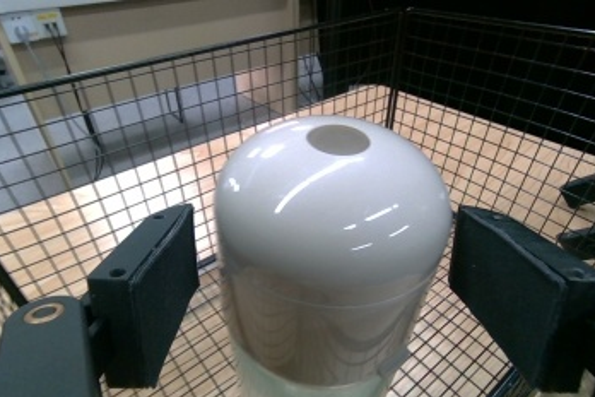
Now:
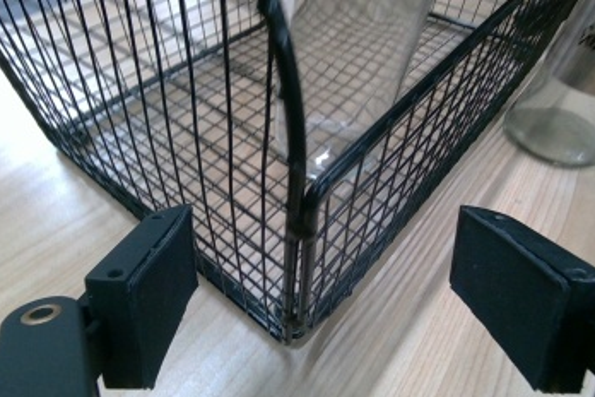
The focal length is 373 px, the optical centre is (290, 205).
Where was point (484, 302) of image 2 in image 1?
on the gripper
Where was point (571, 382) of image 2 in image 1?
on the gripper
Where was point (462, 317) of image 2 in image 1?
out of view
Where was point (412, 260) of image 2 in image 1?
out of view
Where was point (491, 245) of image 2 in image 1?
on the gripper
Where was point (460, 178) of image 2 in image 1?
out of view
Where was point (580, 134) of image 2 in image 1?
out of view
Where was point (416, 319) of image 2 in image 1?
out of view
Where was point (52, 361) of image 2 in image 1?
on the gripper
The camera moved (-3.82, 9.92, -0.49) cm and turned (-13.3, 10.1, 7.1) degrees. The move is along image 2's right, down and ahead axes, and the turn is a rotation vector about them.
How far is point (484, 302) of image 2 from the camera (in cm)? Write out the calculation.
Match in image 1: it moves with the camera, so can't triangulate
Depth ≈ 8.1 cm
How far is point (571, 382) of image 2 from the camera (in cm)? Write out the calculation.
Match in image 1: it moves with the camera, so can't triangulate
Depth ≈ 6.3 cm
